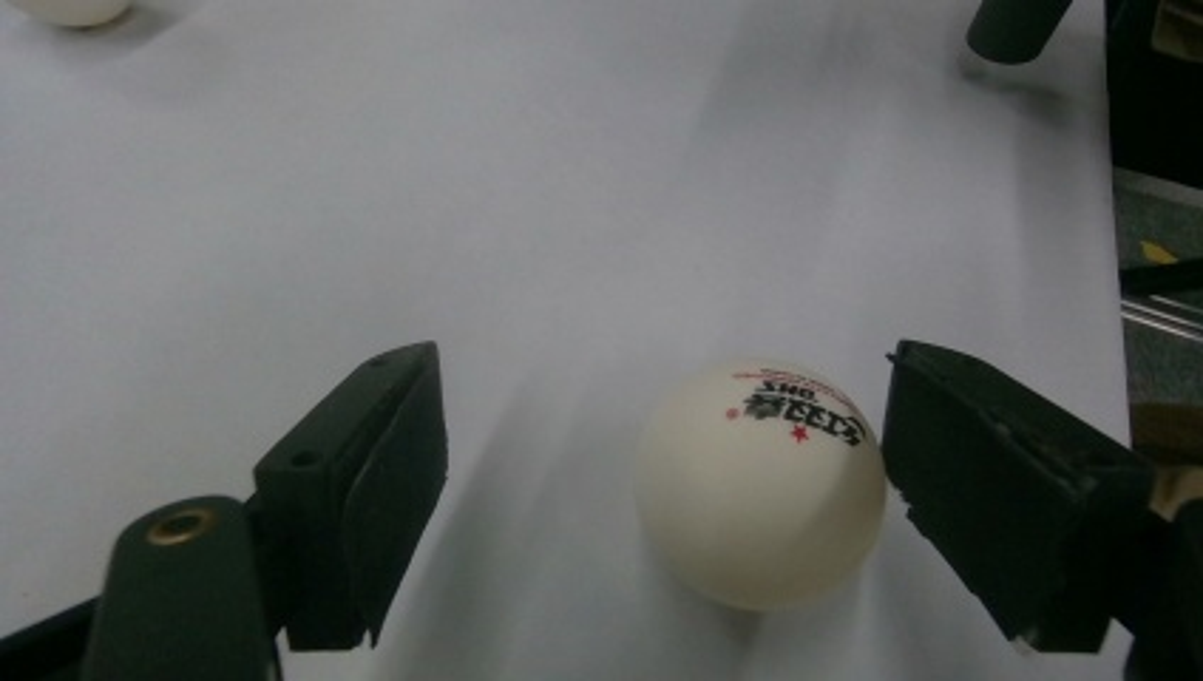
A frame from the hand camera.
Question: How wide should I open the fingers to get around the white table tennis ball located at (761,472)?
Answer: 38 mm

